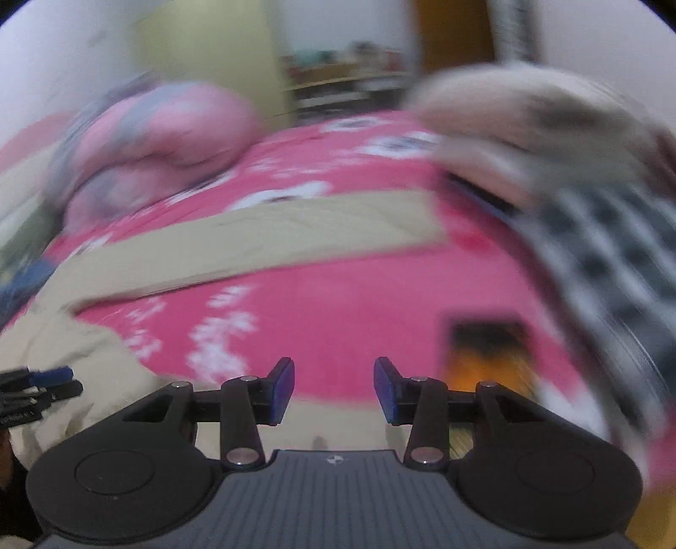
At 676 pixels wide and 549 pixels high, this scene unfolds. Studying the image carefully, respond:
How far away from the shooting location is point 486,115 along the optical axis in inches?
10.65

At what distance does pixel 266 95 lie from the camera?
1.91m

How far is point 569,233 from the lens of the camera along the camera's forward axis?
0.23m

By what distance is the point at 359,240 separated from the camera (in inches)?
15.50

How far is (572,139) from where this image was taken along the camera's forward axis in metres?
0.24

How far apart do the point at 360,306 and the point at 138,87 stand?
4.132ft

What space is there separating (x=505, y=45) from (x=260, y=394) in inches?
123.12

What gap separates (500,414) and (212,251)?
45.9 centimetres

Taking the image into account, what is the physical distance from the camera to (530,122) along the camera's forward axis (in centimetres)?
22.7

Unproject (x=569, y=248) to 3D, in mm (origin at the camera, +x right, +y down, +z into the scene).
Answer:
(208, -35, 223)

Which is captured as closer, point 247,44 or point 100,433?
point 100,433

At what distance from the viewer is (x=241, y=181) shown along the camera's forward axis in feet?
2.40

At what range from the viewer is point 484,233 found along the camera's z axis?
36.6cm

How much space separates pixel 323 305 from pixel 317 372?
0.08 meters

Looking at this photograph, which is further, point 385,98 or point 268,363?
point 385,98

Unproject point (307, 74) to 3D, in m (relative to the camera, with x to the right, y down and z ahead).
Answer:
(-0.195, -1.503, 1.848)

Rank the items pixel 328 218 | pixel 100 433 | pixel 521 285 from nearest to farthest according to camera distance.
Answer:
pixel 100 433 → pixel 521 285 → pixel 328 218

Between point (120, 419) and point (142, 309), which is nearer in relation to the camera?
point (120, 419)

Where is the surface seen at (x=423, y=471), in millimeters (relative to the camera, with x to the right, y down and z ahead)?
(17, 36, 53)

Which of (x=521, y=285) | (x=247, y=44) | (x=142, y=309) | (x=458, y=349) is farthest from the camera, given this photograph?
(x=247, y=44)

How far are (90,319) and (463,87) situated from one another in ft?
2.03

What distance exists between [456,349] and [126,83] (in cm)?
140.9

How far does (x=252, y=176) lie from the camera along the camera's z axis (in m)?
0.74
